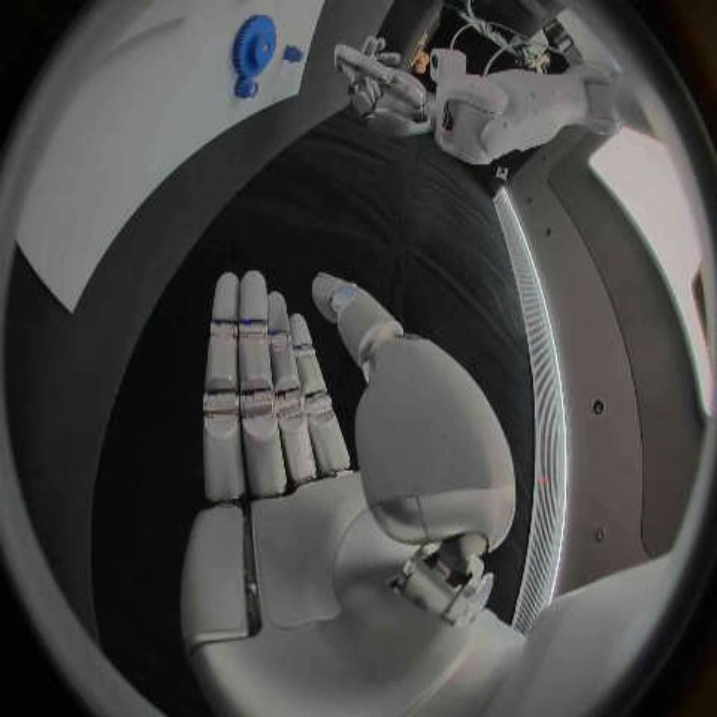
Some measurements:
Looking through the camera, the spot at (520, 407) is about 46 inches away.
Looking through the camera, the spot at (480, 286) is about 48 inches away.
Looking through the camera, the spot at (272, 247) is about 28 inches away.
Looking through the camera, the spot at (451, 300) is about 41 inches away.
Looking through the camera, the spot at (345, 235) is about 34 inches away.
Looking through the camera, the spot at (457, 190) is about 57 inches away.
